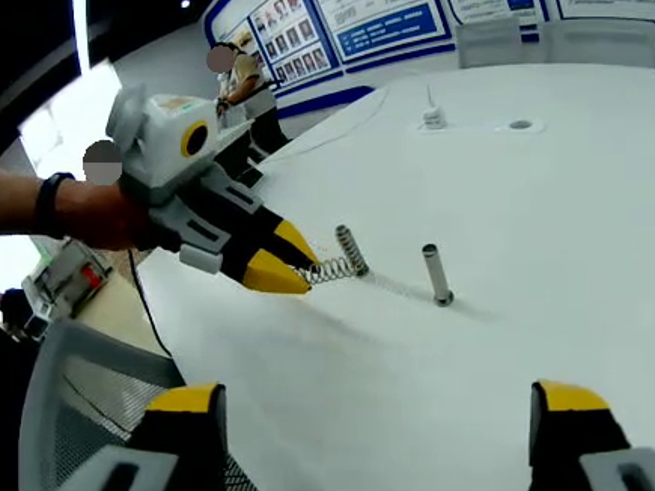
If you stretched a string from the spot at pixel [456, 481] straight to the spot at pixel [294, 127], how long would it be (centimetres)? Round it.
423
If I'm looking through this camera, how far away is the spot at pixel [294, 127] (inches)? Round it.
156
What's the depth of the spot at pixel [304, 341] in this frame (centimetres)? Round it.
29
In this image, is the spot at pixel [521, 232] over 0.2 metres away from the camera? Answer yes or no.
yes
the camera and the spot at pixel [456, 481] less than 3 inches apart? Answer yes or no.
no
